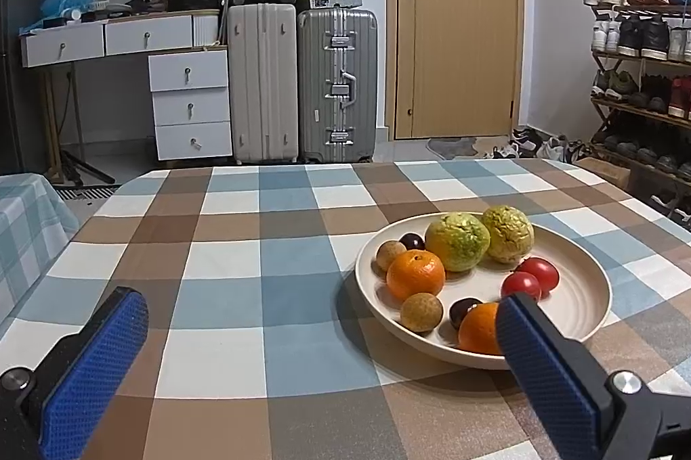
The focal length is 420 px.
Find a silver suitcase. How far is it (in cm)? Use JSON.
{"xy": [337, 40], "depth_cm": 203.7}
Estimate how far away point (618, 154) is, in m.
1.66
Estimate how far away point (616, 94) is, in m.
1.69
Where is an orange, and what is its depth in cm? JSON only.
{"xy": [416, 270], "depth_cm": 31.9}
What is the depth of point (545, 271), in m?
0.31
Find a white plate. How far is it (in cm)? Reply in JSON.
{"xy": [577, 306], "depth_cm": 29.8}
